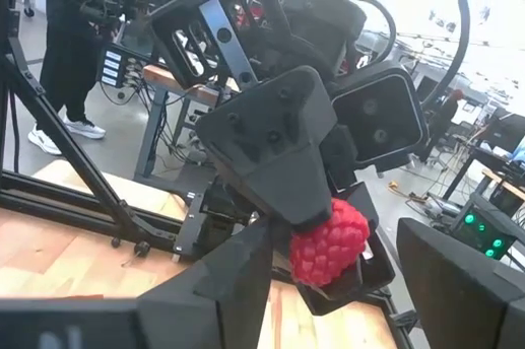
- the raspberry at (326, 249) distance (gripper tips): 0.5 cm
